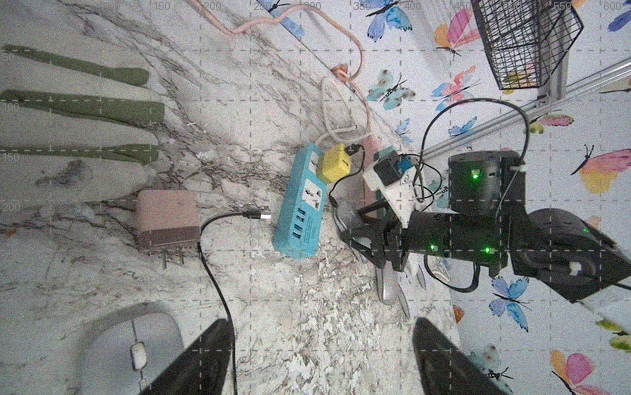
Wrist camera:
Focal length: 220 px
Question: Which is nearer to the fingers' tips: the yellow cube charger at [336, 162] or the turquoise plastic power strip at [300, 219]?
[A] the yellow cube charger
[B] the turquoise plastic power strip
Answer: B

